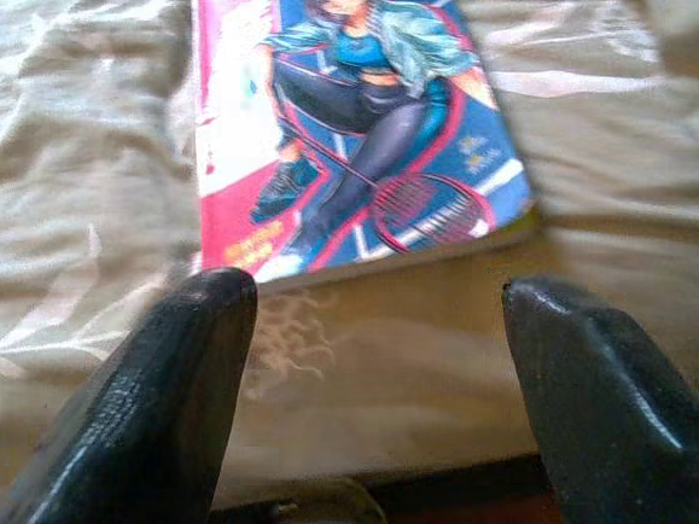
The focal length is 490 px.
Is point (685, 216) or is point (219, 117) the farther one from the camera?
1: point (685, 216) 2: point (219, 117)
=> 2
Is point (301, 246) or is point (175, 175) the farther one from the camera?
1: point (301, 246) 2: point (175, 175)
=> 2
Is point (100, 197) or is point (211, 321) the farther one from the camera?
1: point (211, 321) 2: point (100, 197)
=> 2
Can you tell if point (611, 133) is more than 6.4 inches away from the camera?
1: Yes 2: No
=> 1
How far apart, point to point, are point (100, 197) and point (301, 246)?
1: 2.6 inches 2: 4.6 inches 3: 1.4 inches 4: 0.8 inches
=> 2
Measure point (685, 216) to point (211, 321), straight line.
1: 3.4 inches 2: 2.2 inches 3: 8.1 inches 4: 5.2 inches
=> 3
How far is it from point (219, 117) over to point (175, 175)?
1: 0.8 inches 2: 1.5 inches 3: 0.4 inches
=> 2
